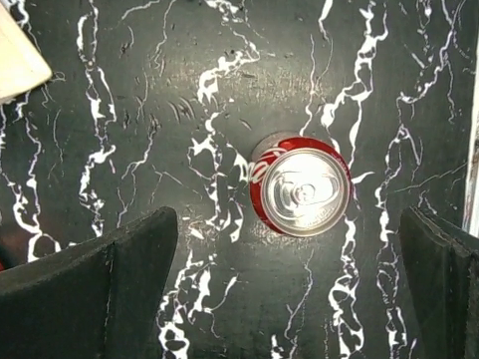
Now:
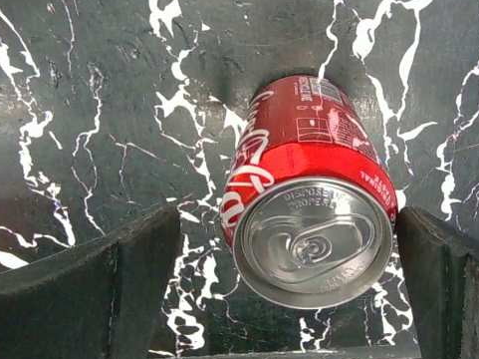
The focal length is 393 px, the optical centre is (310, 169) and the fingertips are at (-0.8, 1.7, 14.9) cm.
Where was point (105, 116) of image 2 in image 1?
[152, 151]
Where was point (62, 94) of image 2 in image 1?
[127, 134]
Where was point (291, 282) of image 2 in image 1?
[293, 217]
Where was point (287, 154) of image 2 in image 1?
[293, 142]
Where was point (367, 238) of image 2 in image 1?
[336, 190]
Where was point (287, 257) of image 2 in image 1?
[291, 200]
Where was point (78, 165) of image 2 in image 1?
[123, 186]
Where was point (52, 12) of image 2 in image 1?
[137, 82]
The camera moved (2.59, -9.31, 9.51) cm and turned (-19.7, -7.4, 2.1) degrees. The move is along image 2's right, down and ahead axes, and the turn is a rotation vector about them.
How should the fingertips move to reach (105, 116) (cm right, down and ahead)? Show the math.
Same point in image 1: (152, 151)
Lens distortion: small
Corrected for the turn = (152, 151) rotated by (19.7, 7.4, -2.1) degrees = (196, 17)
Disparity in y = 17 − 116 = -99 px
Pixels from centre = 17 − 169 = -152 px
Depth = (focal length × move down − pixels from centre × move ahead) / disparity = (393 × (-9.31) − (-152) × 9.51) / (-99) = (-3658.83 − (-1445.52)) / (-99) = -2213.31 / (-99) = 22.4 cm
Right of the camera ≈ -11.9 cm
Down from the camera ≈ -3.0 cm
Offset = (right, down, depth) − fingertips = (-11.9, -3.0, 22.4) − (-0.8, 1.7, 14.9) = (-11.1, -4.7, 7.5) cm
Between the fingers? no
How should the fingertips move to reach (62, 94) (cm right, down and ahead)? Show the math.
Same point in image 1: (127, 134)
Lens distortion: small
Corrected for the turn = (127, 134) rotated by (19.7, 7.4, -2.1) degrees = (169, 0)
Disparity in x = 169 − 62 = 107 px
Pixels from centre = 169 − 310 = -141 px
Depth = (focal length × move right − pixels from centre × move ahead) / disparity = (393 × 2.59 − (-141) × 9.51) / 107 = (1017.87 − (-1340.91)) / 107 = 2358.78 / 107 = 22.0 cm
Right of the camera ≈ -14.0 cm
Down from the camera ≈ -4.3 cm
Offset = (right, down, depth) − fingertips = (-14.0, -4.3, 22.0) − (-0.8, 1.7, 14.9) = (-13.2, -6.0, 7.1) cm
Between the fingers? no
